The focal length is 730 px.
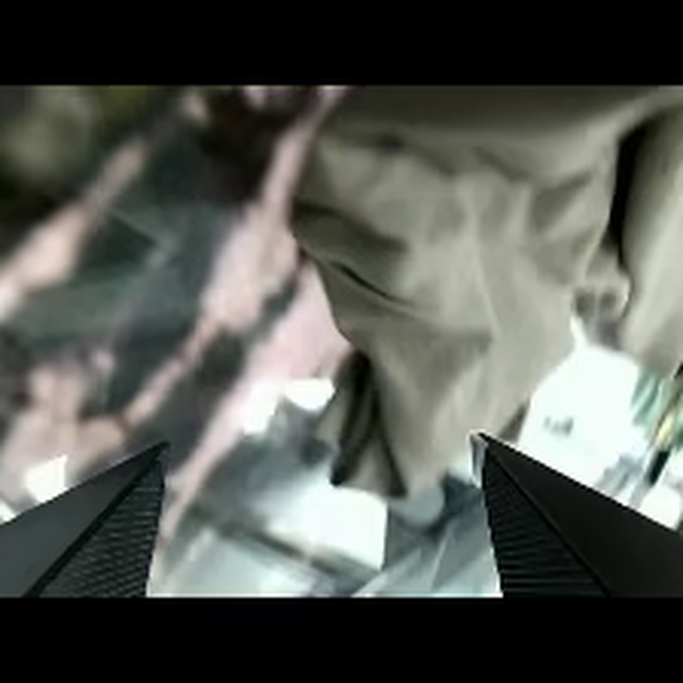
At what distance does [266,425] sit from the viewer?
0.701 ft

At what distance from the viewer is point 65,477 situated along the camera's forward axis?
0.531 feet

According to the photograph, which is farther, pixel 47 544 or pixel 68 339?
pixel 68 339

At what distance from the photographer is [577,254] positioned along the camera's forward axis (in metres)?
0.322

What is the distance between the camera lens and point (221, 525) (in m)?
0.221

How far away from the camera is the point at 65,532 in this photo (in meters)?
0.086

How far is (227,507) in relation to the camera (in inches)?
8.61

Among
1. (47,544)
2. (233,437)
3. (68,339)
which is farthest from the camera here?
(233,437)

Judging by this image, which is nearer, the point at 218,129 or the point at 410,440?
the point at 218,129

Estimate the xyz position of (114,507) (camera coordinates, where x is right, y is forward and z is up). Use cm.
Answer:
(-2.6, 9.5, -2.0)

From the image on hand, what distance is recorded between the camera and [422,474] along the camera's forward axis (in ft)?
0.939

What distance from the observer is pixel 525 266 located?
29.5 cm

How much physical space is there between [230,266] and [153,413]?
0.129 feet

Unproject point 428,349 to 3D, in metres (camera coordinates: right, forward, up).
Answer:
(0.039, 0.260, 0.001)

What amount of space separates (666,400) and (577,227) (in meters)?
0.553

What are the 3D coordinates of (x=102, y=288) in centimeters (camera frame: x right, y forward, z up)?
(-4.3, 14.6, 1.3)

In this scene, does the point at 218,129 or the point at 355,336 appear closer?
the point at 218,129

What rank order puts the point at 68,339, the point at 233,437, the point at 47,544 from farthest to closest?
the point at 233,437, the point at 68,339, the point at 47,544

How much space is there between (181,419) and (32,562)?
0.104 m

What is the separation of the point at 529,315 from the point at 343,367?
120mm

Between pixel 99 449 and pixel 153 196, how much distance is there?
5.9 cm

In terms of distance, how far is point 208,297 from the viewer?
0.558 feet

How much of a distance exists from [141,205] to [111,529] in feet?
0.239
